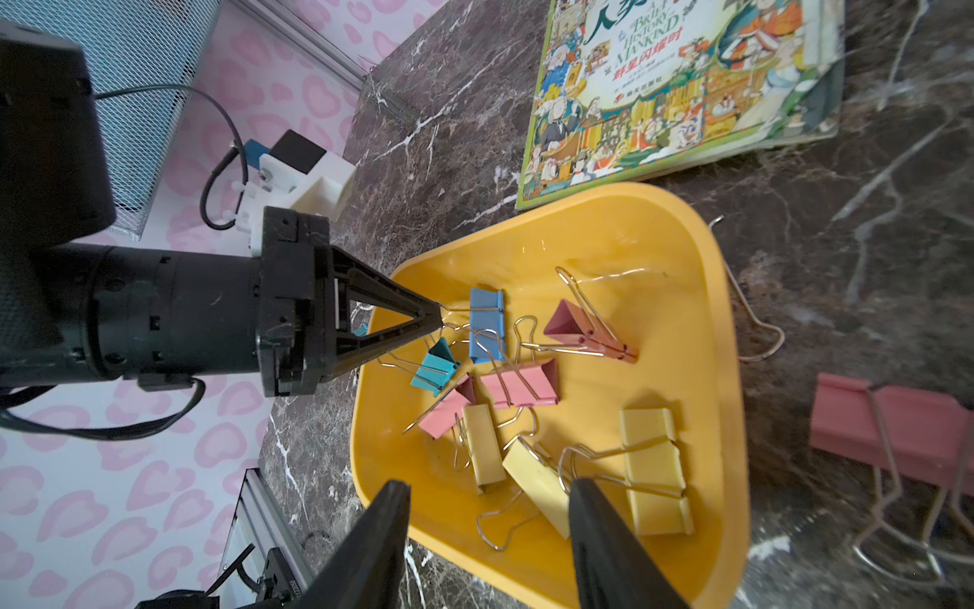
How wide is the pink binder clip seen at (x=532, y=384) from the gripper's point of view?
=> about 2.6 centimetres
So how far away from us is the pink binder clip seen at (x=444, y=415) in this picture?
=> about 26.0 centimetres
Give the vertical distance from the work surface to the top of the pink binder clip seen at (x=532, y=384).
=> about 2.1 centimetres
